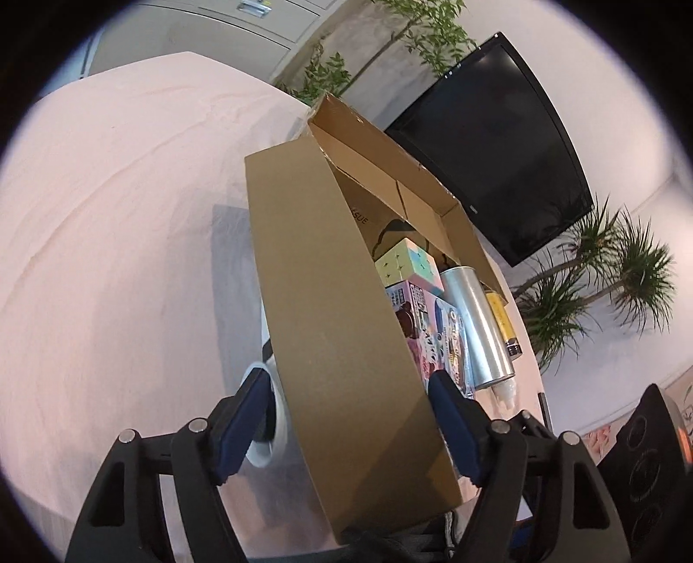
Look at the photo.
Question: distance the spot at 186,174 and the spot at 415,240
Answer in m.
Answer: ~0.245 meters

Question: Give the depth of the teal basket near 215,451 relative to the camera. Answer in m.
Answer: No teal basket visible

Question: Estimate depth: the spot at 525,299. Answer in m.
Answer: ~1.387 meters

